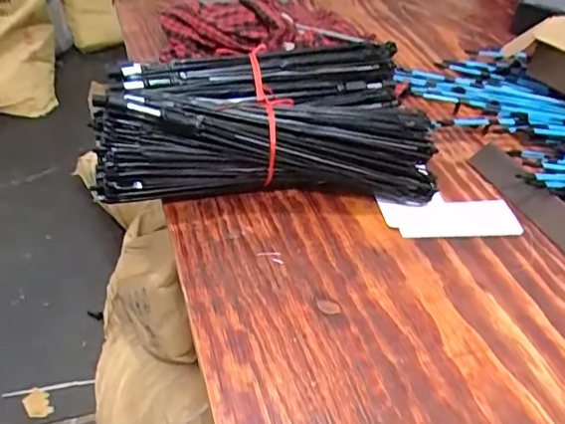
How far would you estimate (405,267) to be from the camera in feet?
1.779

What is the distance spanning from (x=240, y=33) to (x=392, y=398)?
0.523m

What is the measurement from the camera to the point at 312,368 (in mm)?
445

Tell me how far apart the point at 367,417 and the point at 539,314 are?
7.84 inches

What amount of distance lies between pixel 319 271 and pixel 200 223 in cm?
12.9

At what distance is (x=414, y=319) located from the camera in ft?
1.602

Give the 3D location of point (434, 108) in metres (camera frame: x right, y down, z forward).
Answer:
(0.220, -0.149, 0.809)

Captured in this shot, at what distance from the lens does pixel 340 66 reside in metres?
0.670

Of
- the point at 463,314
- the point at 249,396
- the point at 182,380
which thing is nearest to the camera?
the point at 249,396

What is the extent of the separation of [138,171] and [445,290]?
0.312 m

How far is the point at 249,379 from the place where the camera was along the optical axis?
17.02 inches

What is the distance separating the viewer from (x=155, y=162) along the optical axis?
1.786 feet

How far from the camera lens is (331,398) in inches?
16.91

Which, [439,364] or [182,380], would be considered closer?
[439,364]

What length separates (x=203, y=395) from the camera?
83.3cm

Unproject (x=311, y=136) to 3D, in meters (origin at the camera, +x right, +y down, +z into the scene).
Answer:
(0.029, -0.075, 0.560)

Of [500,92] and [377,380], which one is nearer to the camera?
[377,380]

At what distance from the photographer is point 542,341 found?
48.1 cm

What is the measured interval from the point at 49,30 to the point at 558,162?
175.3cm

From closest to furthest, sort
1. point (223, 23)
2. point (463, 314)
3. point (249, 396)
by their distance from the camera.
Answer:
point (249, 396)
point (463, 314)
point (223, 23)

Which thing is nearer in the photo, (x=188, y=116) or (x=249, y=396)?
(x=249, y=396)

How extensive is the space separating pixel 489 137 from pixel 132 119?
461 millimetres

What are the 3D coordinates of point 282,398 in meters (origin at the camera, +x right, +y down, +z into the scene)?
(0.000, 0.141, 0.422)
